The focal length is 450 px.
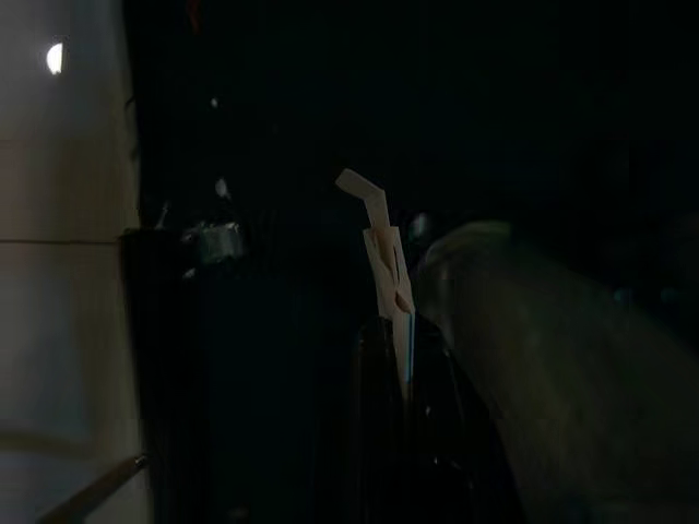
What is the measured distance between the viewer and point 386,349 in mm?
89

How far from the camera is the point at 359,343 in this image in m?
0.092

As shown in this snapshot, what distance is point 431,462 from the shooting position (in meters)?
0.070

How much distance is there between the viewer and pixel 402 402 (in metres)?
0.081

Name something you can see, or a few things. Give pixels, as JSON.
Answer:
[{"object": "pale folded paper strip", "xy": [377, 246]}]

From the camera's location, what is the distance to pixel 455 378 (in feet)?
0.276
